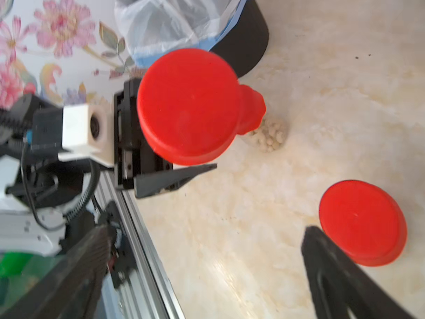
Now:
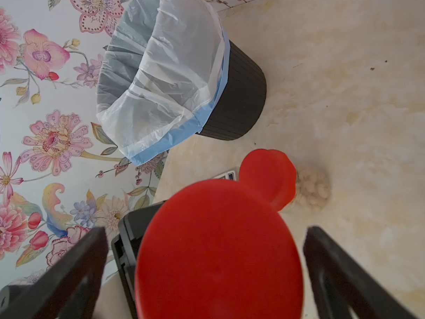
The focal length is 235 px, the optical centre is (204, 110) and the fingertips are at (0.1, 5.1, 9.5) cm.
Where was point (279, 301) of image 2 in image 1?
[219, 122]
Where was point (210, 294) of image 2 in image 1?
[182, 104]
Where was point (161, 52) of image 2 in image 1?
out of view
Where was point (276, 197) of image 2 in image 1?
[243, 122]
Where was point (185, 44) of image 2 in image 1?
out of view
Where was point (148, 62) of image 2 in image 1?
out of view
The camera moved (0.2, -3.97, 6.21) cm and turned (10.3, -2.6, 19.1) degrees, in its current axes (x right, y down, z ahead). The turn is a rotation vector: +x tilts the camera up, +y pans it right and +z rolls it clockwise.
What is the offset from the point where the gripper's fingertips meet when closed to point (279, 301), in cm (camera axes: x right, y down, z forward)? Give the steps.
Same point in image 1: (219, 122)
Lens distortion: small
Corrected for the turn = (219, 122) rotated by (-10.3, 2.6, -19.1) degrees = (240, 157)
Parallax in y = 157 − 301 = -144 px
Pixels from centre = 157 − 110 = 47 px
Depth = (focal length × move down − pixels from centre × move ahead) ÷ parallax = (235 × (-3.97) − 47 × 6.21) ÷ (-144) = (-932.95 − 291.87) ÷ (-144) = -1224.82 ÷ (-144) = 8.5 cm
Right of the camera ≈ 2.7 cm
Down from the camera ≈ 6.4 cm
Offset = (right, down, depth) − fingertips = (2.7, 6.4, 8.5) − (0.1, 5.1, 9.5) = (2.6, 1.3, -1.0) cm
If I closed now, would that point be between the fingertips? maybe
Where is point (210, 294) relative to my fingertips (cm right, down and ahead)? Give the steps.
Same point in image 1: (182, 104)
Lens distortion: small, but non-square pixels can throw off triangulation
Depth by eye ≈ 8.2 cm
Right of the camera ≈ 0.2 cm
Down from the camera ≈ 6.0 cm
Offset = (right, down, depth) − fingertips = (0.2, 6.0, 8.2) − (0.1, 5.1, 9.5) = (0.1, 0.9, -1.3) cm
If I closed now, would that point be between the fingertips? yes
